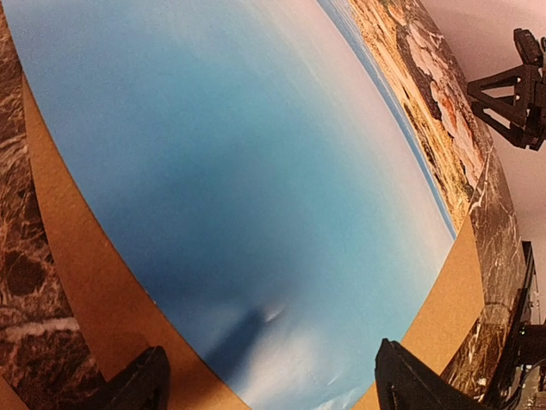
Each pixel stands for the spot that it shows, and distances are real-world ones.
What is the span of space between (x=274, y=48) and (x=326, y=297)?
136 mm

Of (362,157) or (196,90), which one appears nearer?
(196,90)

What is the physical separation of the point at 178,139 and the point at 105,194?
37mm

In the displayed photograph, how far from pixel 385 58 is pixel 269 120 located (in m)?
0.144

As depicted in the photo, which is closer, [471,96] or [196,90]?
[196,90]

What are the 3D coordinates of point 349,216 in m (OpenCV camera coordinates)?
(0.041, 0.006, 0.156)

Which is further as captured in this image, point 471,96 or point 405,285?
point 471,96

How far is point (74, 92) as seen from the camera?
0.309 feet

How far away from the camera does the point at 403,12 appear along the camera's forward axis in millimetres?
267

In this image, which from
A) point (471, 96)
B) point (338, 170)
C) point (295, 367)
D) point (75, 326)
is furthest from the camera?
point (471, 96)

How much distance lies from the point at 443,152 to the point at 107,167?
0.849ft

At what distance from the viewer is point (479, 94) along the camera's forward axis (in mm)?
255

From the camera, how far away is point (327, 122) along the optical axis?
0.526 ft

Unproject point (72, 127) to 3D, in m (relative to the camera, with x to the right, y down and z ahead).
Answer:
(-0.077, -0.030, 0.093)

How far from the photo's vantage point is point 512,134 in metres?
0.278

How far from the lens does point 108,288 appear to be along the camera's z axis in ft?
0.301

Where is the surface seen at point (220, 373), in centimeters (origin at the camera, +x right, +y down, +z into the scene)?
(-2.1, 6.9, 10.7)

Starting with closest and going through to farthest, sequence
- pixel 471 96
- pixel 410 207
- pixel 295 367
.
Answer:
pixel 295 367, pixel 410 207, pixel 471 96

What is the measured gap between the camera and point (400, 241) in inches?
7.01

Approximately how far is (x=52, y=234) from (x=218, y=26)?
0.126 meters

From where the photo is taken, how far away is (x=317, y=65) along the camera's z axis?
0.166 meters

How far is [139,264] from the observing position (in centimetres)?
9.9

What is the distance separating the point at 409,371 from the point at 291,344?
6.7 centimetres
